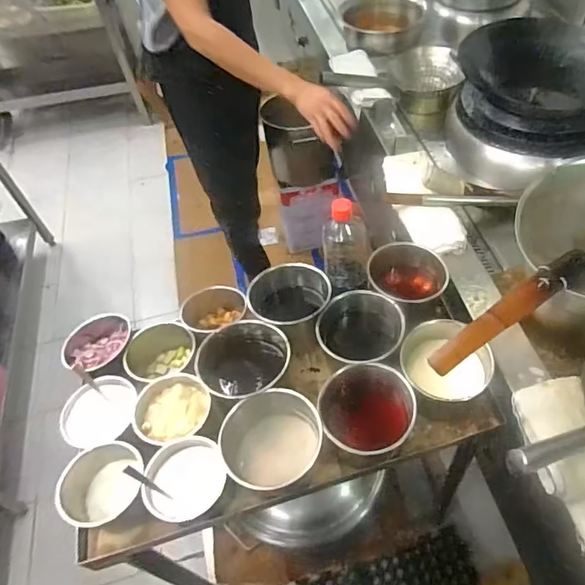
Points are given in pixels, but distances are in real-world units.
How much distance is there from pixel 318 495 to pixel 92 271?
134.2 cm

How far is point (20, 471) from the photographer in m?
1.530

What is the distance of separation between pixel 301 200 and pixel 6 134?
1611mm

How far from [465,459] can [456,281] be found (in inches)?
14.91

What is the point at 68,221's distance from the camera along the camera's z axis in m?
2.163

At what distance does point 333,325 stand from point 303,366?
10.1 cm

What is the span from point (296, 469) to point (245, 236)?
1020mm

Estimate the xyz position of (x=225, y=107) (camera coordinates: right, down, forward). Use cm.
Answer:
(-16.8, -50.9, 139.1)

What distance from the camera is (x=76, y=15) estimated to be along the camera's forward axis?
2.153 metres

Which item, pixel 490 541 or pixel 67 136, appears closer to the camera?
pixel 490 541

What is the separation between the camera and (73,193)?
2.245m

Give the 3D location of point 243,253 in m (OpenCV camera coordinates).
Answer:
(-0.144, -0.130, 1.666)

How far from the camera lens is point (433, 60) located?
133.5 centimetres

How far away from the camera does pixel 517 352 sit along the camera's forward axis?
0.815 metres

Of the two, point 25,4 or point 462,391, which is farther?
point 25,4

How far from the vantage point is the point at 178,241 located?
6.770 feet

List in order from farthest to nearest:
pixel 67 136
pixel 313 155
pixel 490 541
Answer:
pixel 67 136 → pixel 313 155 → pixel 490 541

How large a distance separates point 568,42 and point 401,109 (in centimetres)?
44.7

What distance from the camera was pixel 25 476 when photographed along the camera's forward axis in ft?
5.007

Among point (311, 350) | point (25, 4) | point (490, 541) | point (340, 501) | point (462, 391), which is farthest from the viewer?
point (25, 4)

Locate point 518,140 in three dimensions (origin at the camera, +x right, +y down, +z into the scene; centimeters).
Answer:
(54.2, -36.0, 109.1)

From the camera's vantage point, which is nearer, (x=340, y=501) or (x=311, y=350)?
(x=311, y=350)

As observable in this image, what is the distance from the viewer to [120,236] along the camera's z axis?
2.111 metres
